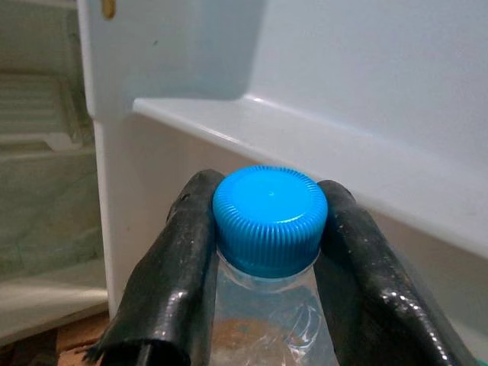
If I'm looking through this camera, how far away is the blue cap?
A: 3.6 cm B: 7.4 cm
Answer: B: 7.4 cm
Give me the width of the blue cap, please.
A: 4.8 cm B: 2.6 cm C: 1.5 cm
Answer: B: 2.6 cm
